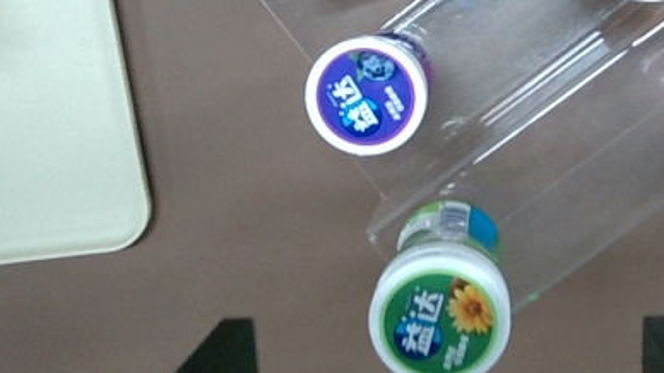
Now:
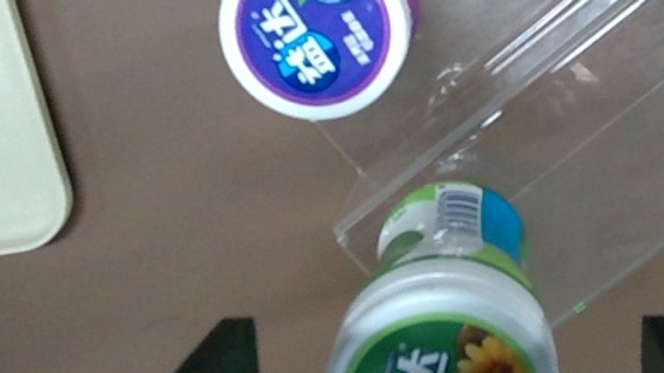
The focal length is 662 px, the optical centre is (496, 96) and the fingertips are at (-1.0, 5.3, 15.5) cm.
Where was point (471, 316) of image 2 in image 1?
[459, 272]
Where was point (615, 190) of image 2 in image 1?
[562, 212]
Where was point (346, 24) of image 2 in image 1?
[387, 94]
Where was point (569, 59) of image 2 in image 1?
[535, 118]
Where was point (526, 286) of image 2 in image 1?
[493, 262]
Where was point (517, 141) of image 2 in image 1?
[497, 175]
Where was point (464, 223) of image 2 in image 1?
[457, 224]
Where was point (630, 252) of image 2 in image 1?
[571, 258]
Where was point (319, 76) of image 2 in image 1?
[367, 126]
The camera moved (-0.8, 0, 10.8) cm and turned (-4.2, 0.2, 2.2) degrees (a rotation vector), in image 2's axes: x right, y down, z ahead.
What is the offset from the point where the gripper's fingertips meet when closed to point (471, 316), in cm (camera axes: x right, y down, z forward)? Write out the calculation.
Match in image 1: (459, 272)
Lens distortion: small
Without the rotation = (459, 272) rotated by (4.2, -0.2, -2.2) degrees = (463, 222)
Shift in y = 222 - 316 = -94 px
Pixels from centre = 222 - 96 = 126 px
Depth = (focal length · move down - pixels from centre · move ahead) / shift = (662 · 0 - 126 · 10.8) / (-94) = (0 - 1360.8) / (-94) = -1360.8 / (-94) = 14.5 cm
Right of the camera = (x - centre x) · depth / focal length = (471 - 496) · 14.5 / 662 = -0.5 cm
Down from the camera = (y - centre y) · depth / focal length = (316 - 96) · 14.5 / 662 = 4.8 cm
Offset = (right, down, depth) - fingertips = (-0.5, 4.8, 14.5) - (-1.0, 5.3, 15.5) = (0.5, -0.5, -1.0) cm
Between the fingers? yes
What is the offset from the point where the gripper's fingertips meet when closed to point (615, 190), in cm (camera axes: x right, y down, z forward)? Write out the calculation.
Match in image 1: (562, 212)
Lens distortion: small
Without the rotation = (562, 212) rotated by (4.2, -0.2, -2.2) degrees = (562, 160)
Shift in x = 562 - 615 = -53 px
Pixels from centre = 562 - 496 = 66 px
Depth = (focal length · move right - pixels from centre · move ahead) / shift = (662 · (-0.8) - 66 · 10.8) / (-53) = (-529.6 - 712.8) / (-53) = -1242.4 / (-53) = 23.4 cm
Right of the camera = (x - centre x) · depth / focal length = (615 - 496) · 23.4 / 662 = 4.2 cm
Down from the camera = (y - centre y) · depth / focal length = (190 - 96) · 23.4 / 662 = 3.3 cm
Offset = (right, down, depth) - fingertips = (4.2, 3.3, 23.4) - (-1.0, 5.3, 15.5) = (5.2, -2.0, 7.9) cm
Between the fingers? no
